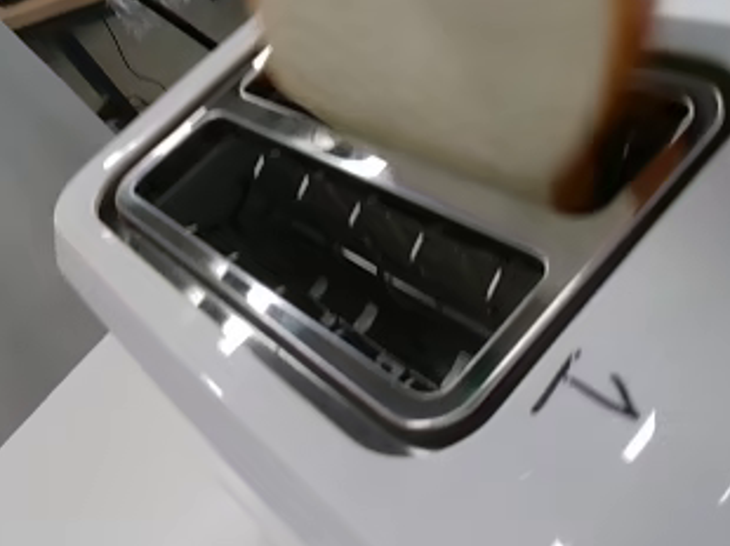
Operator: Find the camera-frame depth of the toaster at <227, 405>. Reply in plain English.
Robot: The camera is 15.3 cm from the toaster at <227, 405>.
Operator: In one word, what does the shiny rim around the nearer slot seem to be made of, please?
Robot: Metal
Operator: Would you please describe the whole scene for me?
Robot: A white toaster with two long slots sits on or beside a pale surface, seen at an angle from above. A slice of white bread with a brown crust is at the far slot, while the nearer slot is empty. There are dark handwritten marks on the toaster's top, and a dim background with a thin cable is visible at the upper left.
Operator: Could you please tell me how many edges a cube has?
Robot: A cube has 12 edges.
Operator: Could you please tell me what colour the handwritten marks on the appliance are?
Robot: Black or dark
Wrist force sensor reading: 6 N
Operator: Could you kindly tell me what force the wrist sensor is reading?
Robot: 6 N
